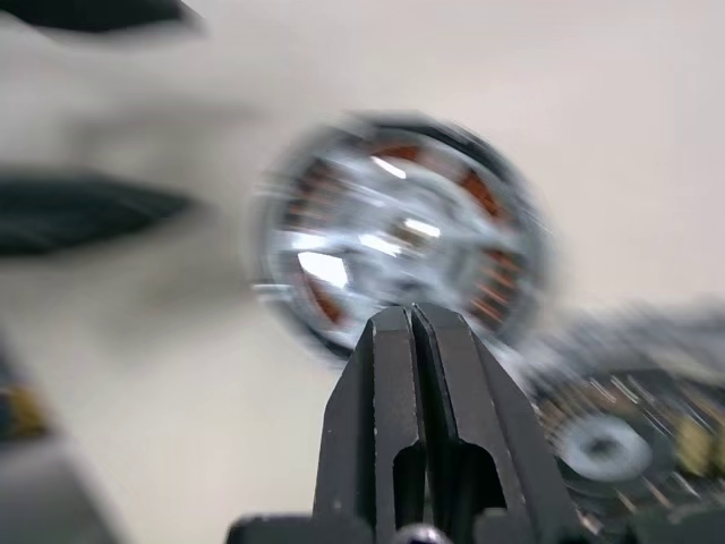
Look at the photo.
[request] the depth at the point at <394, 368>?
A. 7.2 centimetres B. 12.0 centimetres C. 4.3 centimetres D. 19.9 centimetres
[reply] A
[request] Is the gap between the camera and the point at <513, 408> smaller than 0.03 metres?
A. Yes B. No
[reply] B
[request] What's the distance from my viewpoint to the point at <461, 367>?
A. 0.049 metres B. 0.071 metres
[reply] B
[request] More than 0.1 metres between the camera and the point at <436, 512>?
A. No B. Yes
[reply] A
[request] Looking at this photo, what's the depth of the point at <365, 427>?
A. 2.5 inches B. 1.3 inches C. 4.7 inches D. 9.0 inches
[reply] A
